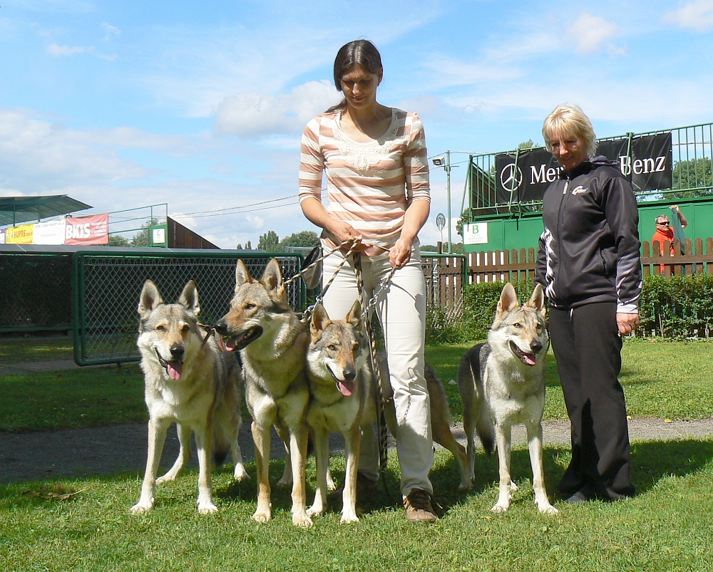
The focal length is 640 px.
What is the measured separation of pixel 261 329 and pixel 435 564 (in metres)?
1.66

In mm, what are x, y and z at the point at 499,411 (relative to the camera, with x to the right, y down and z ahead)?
(951, 835, 4285)

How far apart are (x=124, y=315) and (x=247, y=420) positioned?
3621 millimetres

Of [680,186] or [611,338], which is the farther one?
[680,186]

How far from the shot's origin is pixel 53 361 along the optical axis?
38.6ft

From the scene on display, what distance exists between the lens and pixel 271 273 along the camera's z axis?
13.5 ft

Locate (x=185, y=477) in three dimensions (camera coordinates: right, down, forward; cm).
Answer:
(-129, 145, 485)

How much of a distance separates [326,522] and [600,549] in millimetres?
1547

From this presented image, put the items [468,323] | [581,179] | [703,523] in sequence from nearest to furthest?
[703,523] → [581,179] → [468,323]

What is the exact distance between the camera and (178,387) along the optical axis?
164 inches

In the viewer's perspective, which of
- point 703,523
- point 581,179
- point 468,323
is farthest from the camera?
point 468,323

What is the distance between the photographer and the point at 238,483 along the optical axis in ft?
15.5

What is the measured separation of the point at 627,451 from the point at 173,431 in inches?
179

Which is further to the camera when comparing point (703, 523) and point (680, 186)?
point (680, 186)

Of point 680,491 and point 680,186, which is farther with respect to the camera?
point 680,186

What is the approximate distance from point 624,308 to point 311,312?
1947mm

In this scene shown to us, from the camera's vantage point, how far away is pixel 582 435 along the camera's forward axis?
4.38 meters

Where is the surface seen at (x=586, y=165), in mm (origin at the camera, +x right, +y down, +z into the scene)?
(1542, -808, 4316)

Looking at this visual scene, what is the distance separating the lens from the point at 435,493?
4543 millimetres

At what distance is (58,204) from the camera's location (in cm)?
3083

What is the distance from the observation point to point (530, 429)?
166 inches

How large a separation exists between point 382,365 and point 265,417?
2.97ft

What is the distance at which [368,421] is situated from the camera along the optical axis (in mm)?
4359
